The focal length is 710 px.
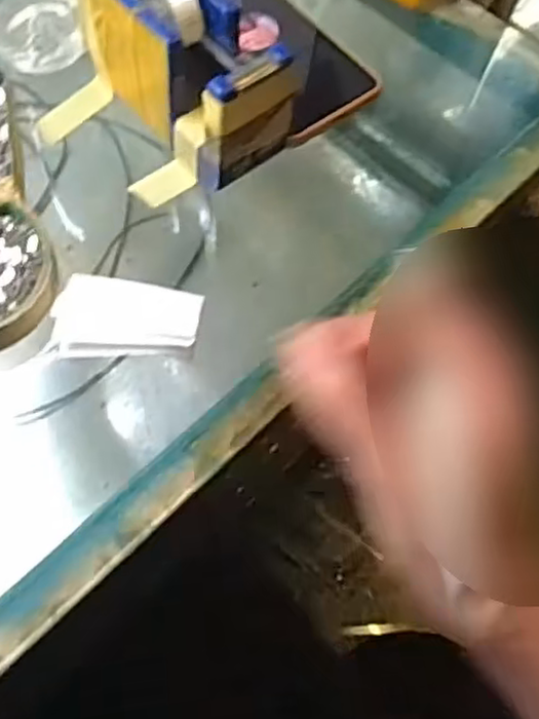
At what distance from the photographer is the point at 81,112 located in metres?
0.389

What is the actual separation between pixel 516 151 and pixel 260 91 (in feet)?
0.581

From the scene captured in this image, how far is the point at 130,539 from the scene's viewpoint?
1.022 feet

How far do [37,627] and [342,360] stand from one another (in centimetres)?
16.2

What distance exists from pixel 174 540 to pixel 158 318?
13.57 inches

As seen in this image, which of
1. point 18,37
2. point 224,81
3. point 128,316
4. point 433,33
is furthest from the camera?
point 433,33

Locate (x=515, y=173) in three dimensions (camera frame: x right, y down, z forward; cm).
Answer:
(13.9, -10.7, 40.4)

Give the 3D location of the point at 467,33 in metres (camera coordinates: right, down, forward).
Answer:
(0.130, -0.214, 0.448)

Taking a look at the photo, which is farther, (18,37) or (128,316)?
(18,37)

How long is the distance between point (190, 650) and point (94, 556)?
1.151 ft

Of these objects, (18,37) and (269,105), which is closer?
(269,105)

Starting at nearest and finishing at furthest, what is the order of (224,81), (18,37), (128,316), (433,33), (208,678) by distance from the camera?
1. (224,81)
2. (128,316)
3. (18,37)
4. (433,33)
5. (208,678)

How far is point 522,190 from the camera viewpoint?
406 mm

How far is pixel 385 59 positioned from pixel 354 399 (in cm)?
52.5

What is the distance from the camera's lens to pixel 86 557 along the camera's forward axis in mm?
308

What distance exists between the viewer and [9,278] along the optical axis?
0.335 metres

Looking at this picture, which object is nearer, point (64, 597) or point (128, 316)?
point (64, 597)

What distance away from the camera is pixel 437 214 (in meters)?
0.391

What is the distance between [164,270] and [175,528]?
0.228 metres

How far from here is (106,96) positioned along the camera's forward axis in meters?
0.394

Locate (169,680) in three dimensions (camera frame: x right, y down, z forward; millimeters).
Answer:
(-82, 250, 614)

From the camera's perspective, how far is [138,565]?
62.1 cm

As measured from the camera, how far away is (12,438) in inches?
27.35
